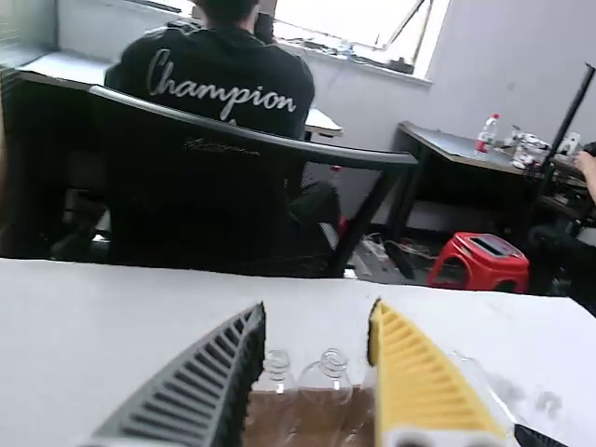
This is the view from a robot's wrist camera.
Query: In three-dimensional space, how far apart are the red stool seen at (x=480, y=260) and the dark chair seen at (x=232, y=186) in inches?
Result: 47.0 inches
Query: How much distance separates the camera from the dark chair seen at (x=232, y=186) in inches?
Result: 24.6 inches
Query: Find the depth of the red stool seen at (x=480, y=260). (Unit: inches)
Result: 60.1 inches
Query: Camera-to-point at (x=114, y=338) range in inches?
Result: 16.4 inches
Query: hey which is further back, the point at (x=352, y=175) or the point at (x=446, y=176)
Result: the point at (x=446, y=176)
